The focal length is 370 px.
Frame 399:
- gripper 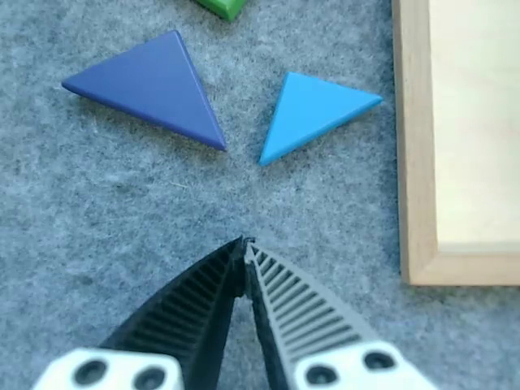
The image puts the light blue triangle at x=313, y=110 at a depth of 0.126 m.
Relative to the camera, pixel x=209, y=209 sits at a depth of 0.135 m.
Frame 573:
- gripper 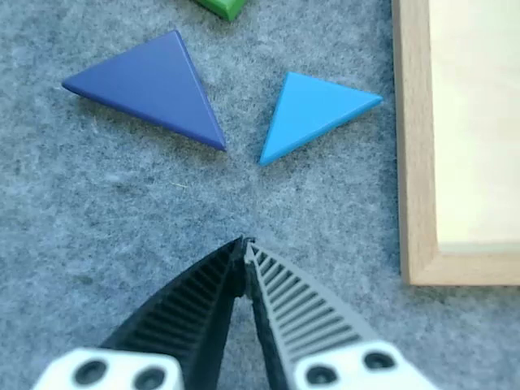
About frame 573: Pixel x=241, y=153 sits 0.136 m from the camera.
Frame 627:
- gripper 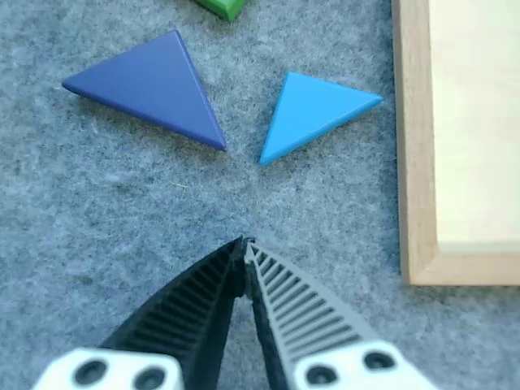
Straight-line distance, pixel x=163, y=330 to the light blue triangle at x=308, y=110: 0.082 m.
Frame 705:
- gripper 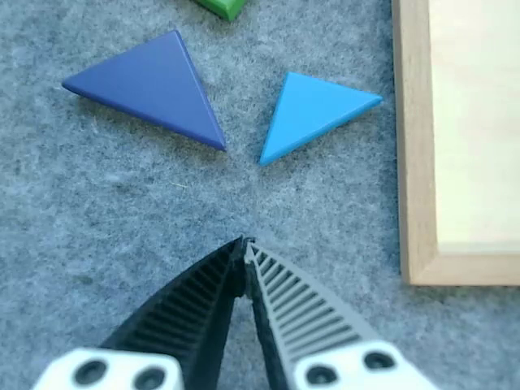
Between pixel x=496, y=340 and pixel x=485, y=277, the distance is 0.024 m.
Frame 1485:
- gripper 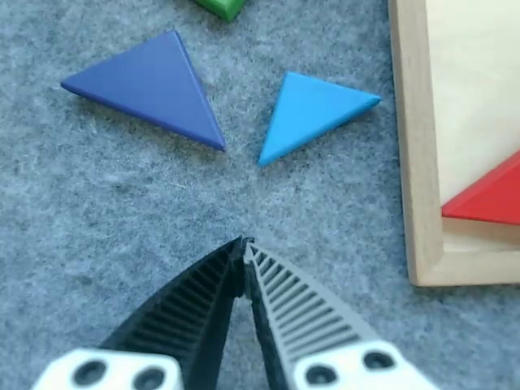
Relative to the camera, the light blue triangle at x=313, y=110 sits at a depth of 0.126 m.
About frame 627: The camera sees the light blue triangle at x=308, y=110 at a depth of 0.126 m.
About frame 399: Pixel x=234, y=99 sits 0.137 m from the camera.
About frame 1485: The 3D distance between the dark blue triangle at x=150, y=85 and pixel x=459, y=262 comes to 0.121 m.
